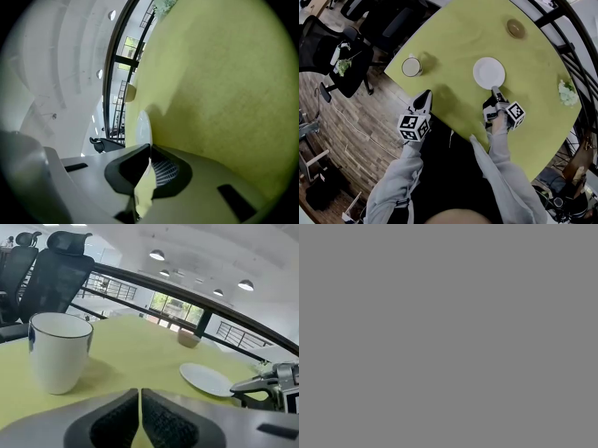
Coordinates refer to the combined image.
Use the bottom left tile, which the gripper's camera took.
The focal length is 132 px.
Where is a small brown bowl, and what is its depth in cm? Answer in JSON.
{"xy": [187, 336], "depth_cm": 53.7}
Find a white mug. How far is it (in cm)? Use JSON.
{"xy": [59, 352], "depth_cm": 12.4}
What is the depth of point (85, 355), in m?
0.153
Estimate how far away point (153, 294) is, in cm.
659.3
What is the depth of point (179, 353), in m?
0.444
